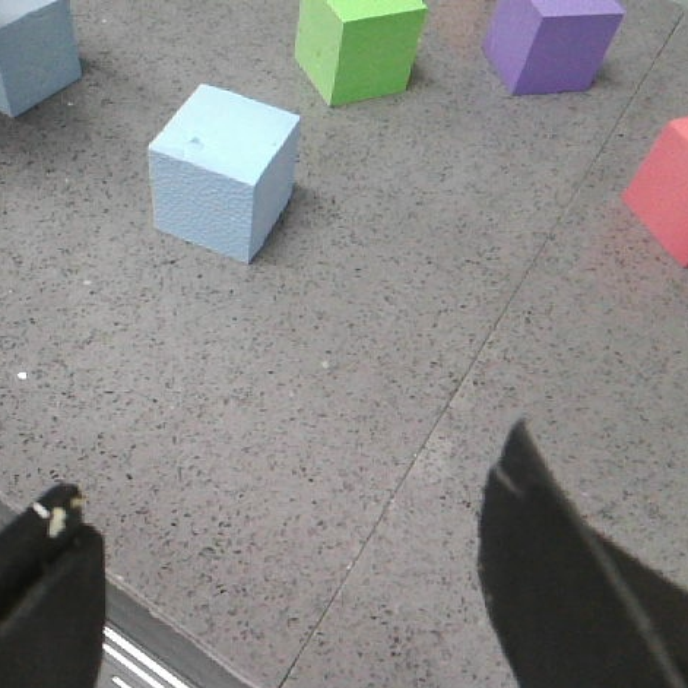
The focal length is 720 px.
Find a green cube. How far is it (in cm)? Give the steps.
Pixel: (355, 44)
Edge pixels: (295, 52), (415, 52)
Size in the image = 415 - 295 = 120 px
Actual size ≈ 8.3 cm
Depth = focal length * actual size / size in the image = 720 * 8.3 / 120 = 49.8 cm
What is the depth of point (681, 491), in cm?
34.0
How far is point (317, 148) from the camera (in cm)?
46.3
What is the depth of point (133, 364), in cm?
35.7
